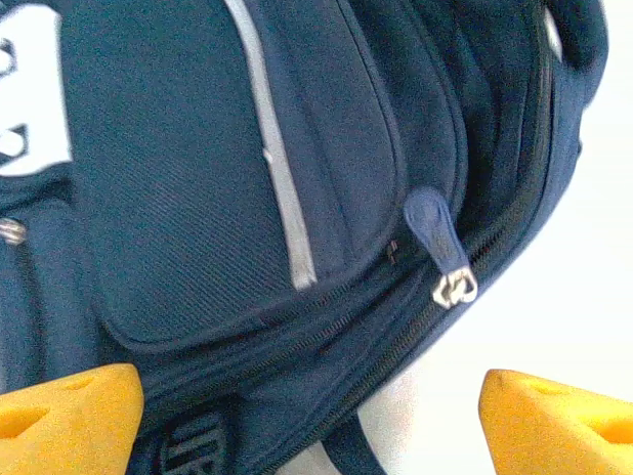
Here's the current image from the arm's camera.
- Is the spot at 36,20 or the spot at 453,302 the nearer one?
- The spot at 453,302.
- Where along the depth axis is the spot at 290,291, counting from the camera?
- Roughly 16.2cm.
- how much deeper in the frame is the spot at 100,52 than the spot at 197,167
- Roughly 3.7cm.
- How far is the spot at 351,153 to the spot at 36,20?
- Roughly 22.9cm.
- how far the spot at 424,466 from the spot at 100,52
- Roughly 27.5cm.
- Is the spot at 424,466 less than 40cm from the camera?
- Yes.
